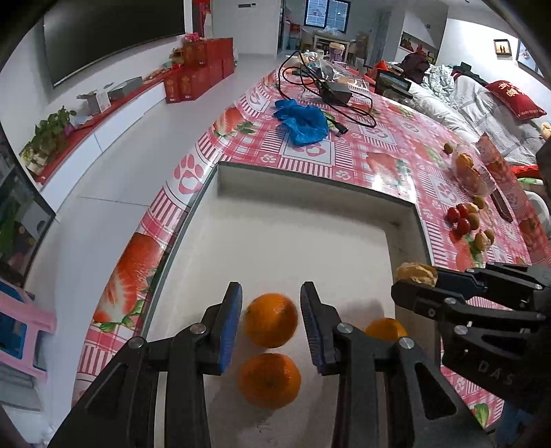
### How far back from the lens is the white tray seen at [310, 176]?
19.0 centimeters, roughly.

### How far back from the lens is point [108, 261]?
73.6 centimeters, roughly.

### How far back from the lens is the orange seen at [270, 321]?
11.6 centimeters, roughly.

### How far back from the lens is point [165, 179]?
101.0 centimeters, roughly.

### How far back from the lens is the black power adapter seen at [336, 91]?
36.4 centimeters, roughly.

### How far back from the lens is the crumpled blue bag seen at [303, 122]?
30.1 centimeters, roughly.

